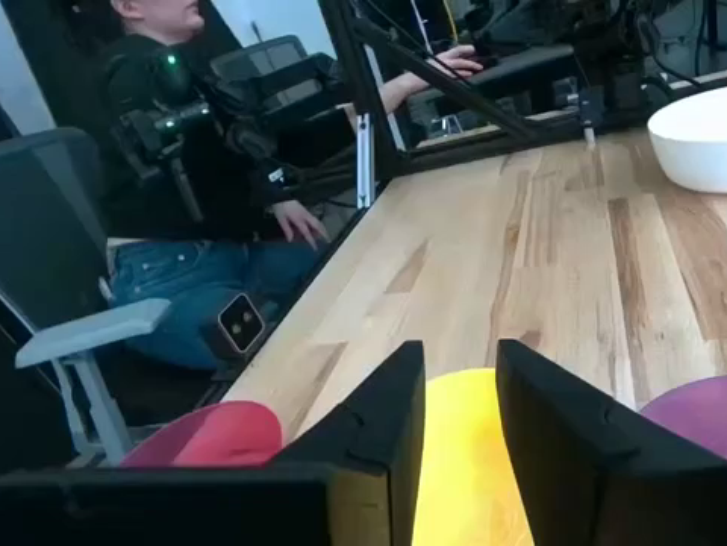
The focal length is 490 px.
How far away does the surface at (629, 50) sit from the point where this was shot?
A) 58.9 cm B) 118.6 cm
A

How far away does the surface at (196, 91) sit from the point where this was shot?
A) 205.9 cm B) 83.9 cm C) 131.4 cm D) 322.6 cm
B

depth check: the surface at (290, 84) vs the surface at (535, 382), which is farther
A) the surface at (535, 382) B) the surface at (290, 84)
B

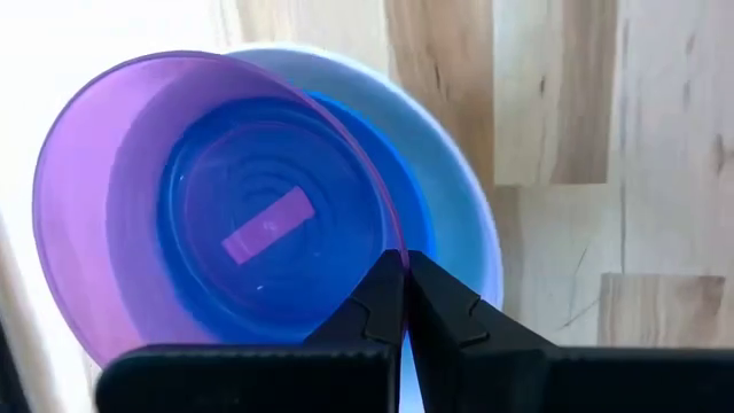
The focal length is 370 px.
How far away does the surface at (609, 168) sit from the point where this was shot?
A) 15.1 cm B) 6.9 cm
A

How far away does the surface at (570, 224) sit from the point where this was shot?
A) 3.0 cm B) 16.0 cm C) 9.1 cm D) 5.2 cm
B

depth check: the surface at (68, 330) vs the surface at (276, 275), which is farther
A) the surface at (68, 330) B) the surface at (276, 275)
A

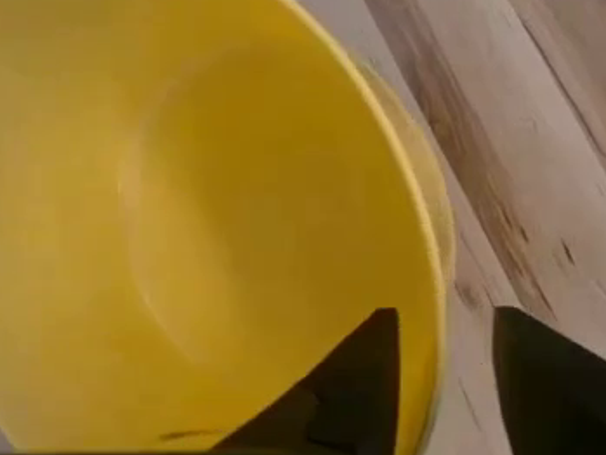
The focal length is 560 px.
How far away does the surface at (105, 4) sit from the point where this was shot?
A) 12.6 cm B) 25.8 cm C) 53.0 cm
A

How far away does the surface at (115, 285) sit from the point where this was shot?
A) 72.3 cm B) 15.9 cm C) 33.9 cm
B

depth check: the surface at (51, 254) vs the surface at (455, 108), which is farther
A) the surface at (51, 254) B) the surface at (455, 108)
B

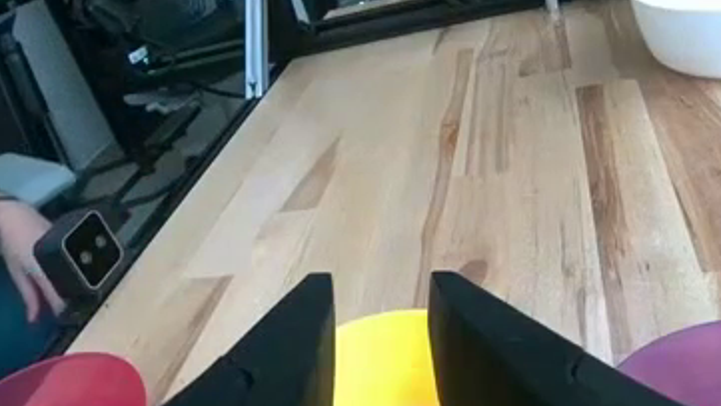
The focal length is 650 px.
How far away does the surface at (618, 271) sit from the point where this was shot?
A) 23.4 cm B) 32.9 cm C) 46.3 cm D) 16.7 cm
B

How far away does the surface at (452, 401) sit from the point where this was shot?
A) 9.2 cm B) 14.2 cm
A

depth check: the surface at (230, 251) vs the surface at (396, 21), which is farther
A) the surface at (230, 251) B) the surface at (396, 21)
B

